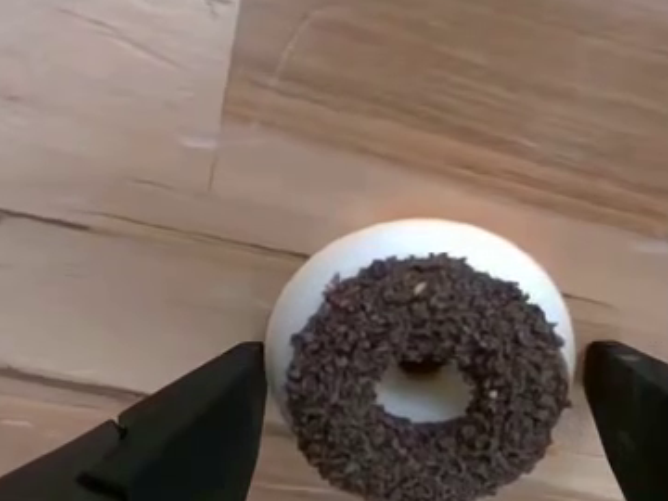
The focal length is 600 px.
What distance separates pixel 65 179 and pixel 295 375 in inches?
1.96

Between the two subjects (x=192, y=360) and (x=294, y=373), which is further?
(x=192, y=360)

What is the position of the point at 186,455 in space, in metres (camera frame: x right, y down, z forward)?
(-0.017, 0.024, 0.072)

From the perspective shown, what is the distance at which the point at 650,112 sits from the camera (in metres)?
0.09

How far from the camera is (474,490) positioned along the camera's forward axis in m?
0.10

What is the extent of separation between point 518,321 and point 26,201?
8.2 centimetres

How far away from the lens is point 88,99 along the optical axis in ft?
0.32

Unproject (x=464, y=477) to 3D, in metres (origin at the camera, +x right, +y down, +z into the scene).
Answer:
(0.021, 0.036, 0.095)

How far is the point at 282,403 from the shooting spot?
99 millimetres

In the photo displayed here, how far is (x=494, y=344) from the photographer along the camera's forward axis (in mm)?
88

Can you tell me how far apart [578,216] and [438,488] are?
0.162 feet

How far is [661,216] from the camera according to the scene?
0.306ft

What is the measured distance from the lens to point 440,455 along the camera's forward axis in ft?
0.31

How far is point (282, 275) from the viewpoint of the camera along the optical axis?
0.10 m

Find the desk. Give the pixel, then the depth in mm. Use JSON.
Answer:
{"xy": [613, 91], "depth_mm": 87}

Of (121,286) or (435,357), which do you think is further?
(121,286)

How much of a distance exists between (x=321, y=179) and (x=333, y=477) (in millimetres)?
48

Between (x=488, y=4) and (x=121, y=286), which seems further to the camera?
(x=121, y=286)
